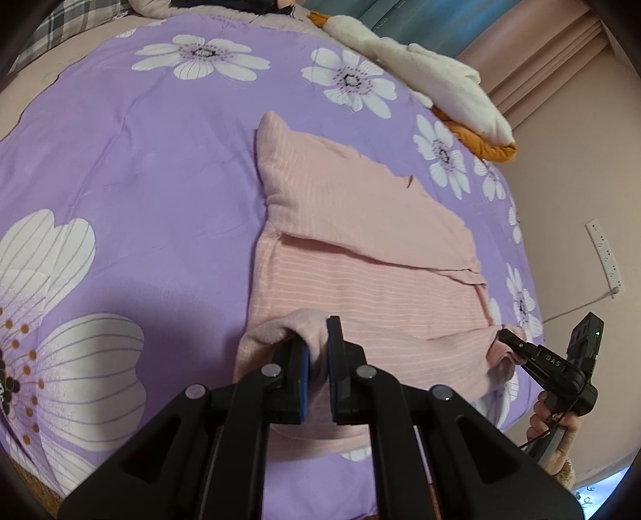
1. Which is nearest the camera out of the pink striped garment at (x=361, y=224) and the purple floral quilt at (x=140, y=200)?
purple floral quilt
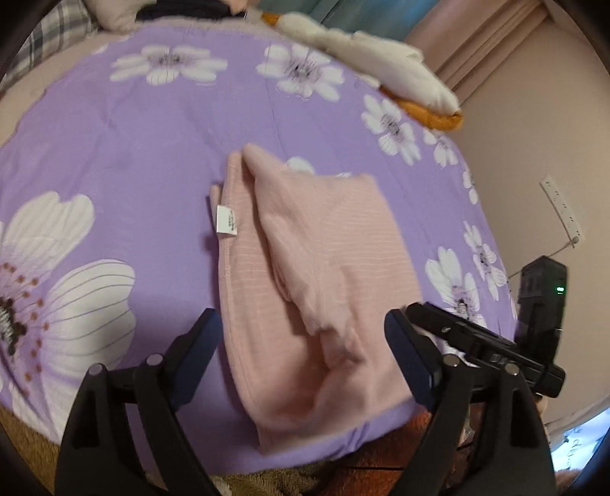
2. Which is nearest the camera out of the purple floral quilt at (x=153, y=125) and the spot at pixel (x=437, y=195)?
purple floral quilt at (x=153, y=125)
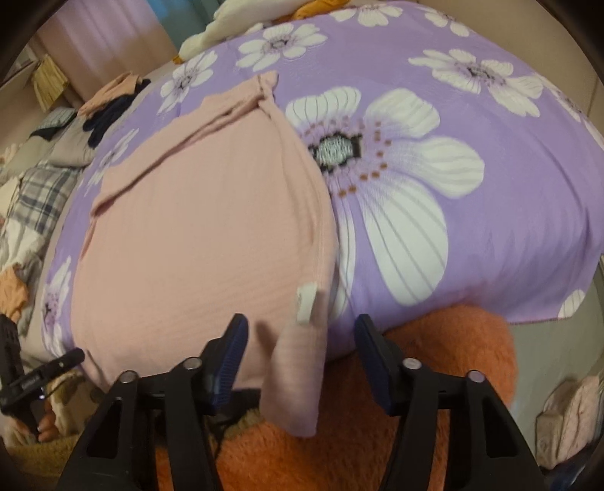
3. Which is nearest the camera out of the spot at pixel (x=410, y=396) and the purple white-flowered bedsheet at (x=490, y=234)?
spot at pixel (x=410, y=396)
